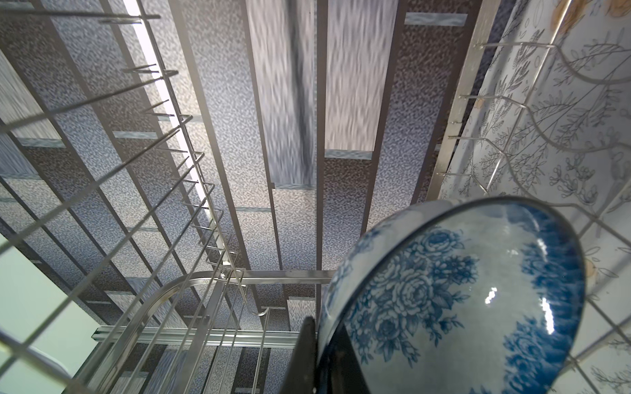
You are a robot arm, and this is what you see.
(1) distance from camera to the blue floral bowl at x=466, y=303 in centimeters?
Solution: Depth: 12.3 centimeters.
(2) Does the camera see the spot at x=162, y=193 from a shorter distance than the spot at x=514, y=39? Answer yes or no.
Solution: No.
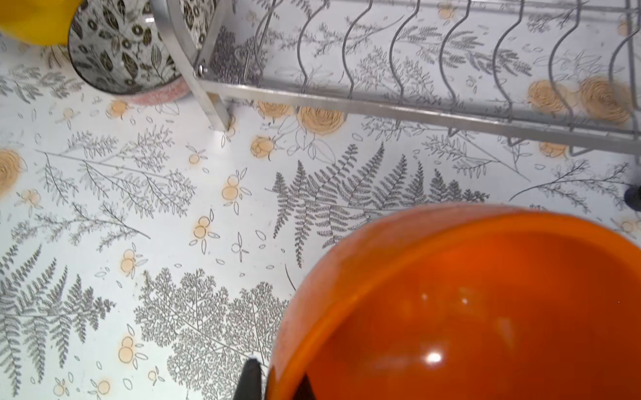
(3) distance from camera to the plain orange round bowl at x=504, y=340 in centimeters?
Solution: Depth: 13.3 centimeters.
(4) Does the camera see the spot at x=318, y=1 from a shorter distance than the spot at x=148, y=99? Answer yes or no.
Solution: No.
